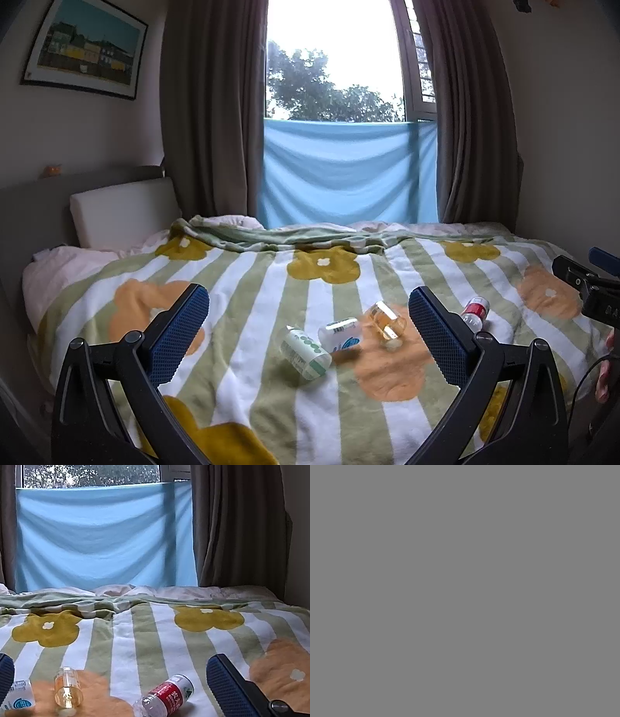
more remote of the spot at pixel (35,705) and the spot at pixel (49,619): spot at pixel (49,619)
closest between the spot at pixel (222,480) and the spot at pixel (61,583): spot at pixel (222,480)
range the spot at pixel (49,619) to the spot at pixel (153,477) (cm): 83.8
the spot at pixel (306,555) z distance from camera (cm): 102.3
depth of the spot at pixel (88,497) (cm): 105.9
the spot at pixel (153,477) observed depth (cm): 108.8
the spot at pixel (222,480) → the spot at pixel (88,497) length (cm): 64.5
